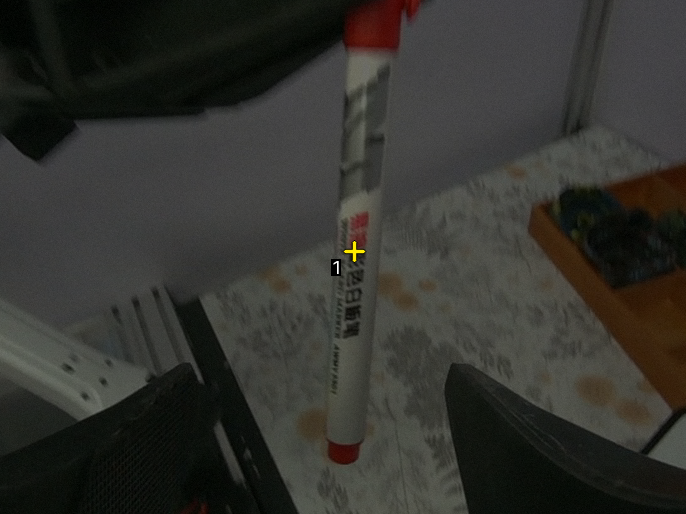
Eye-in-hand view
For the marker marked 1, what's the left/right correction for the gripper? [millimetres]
Right: 7 mm
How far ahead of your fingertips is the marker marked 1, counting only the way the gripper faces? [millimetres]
5 mm
